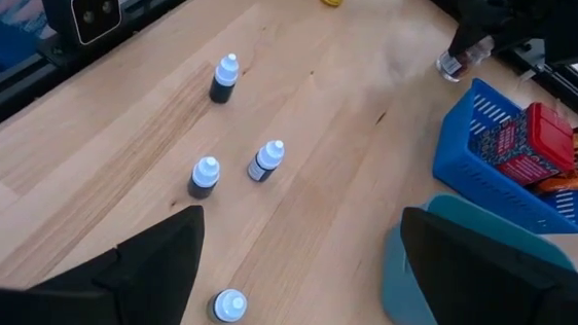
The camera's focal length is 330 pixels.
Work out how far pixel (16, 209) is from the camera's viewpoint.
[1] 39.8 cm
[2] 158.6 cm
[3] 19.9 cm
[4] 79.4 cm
3
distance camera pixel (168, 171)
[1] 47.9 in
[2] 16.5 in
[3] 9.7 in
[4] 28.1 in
3
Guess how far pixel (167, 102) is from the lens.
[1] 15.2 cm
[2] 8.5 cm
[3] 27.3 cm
3
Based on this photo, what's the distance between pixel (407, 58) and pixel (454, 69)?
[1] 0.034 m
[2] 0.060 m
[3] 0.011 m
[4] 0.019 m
2
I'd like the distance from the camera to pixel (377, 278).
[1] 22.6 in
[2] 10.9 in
2
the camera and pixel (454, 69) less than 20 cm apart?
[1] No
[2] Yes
1
